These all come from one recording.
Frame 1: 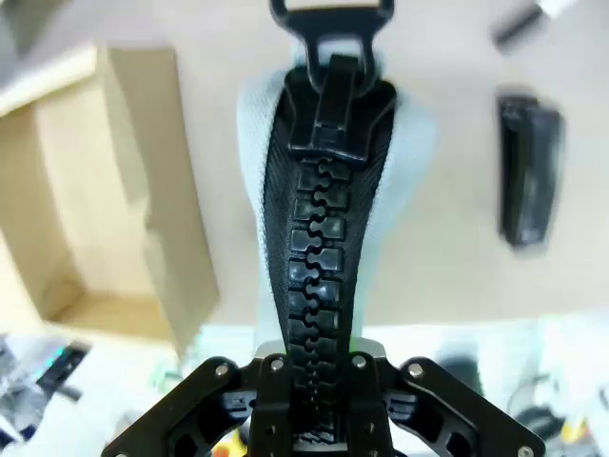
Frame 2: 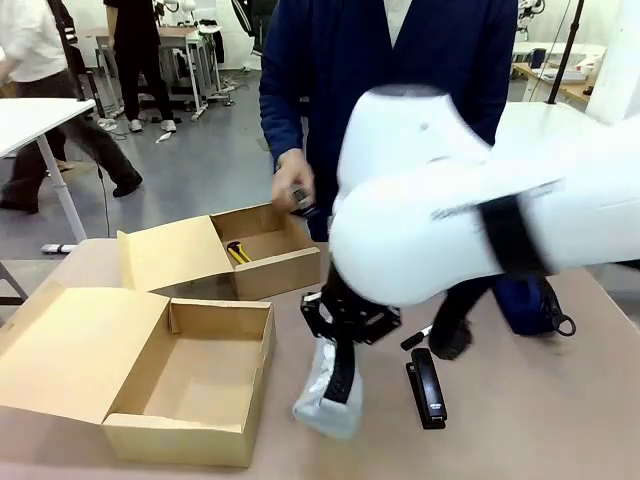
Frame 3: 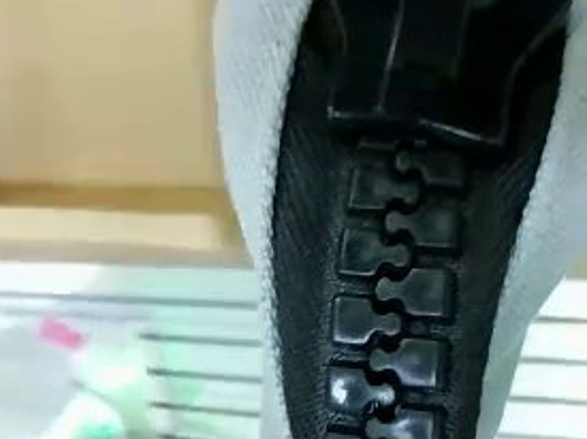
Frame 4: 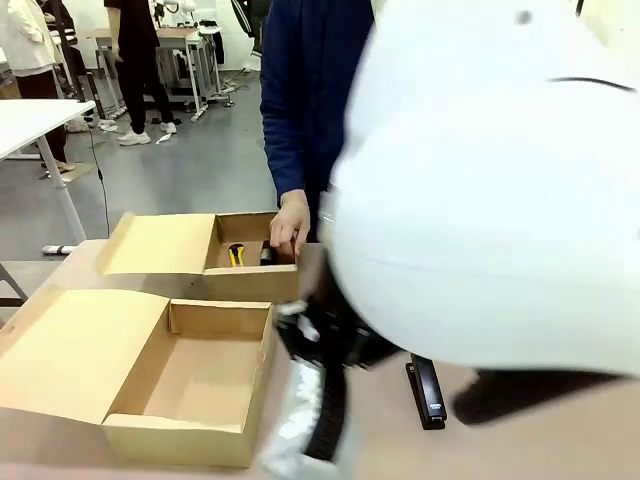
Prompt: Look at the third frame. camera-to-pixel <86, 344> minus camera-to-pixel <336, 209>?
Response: 50.4 cm

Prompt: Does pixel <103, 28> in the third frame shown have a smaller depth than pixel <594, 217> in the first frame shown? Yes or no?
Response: No

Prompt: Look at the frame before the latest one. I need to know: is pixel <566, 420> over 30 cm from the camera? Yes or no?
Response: Yes

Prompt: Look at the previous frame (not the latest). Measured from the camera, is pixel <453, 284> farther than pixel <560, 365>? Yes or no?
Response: No

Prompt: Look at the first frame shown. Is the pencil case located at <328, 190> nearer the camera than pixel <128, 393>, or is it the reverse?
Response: The pencil case located at <328, 190>

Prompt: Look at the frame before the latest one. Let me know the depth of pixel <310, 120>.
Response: 9.3 cm

